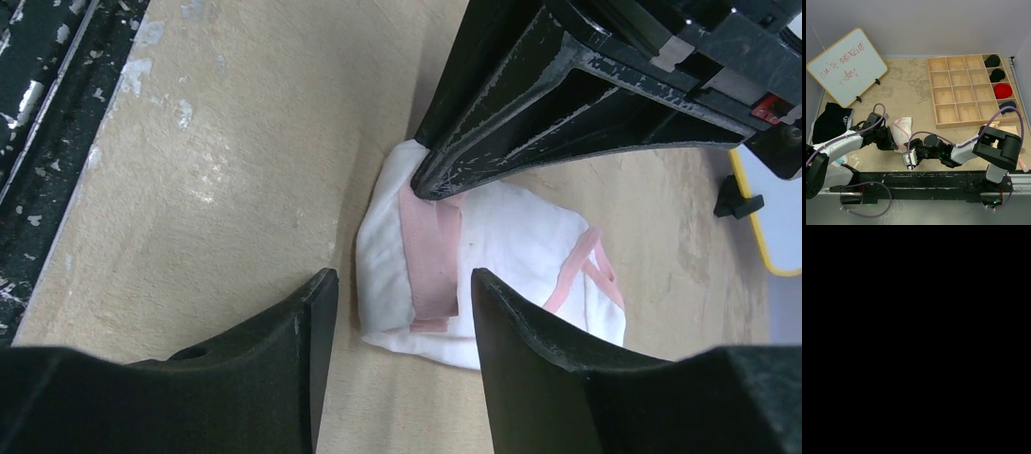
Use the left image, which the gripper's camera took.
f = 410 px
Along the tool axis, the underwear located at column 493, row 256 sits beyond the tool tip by three centimetres.
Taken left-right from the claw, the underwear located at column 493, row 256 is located four centimetres right.
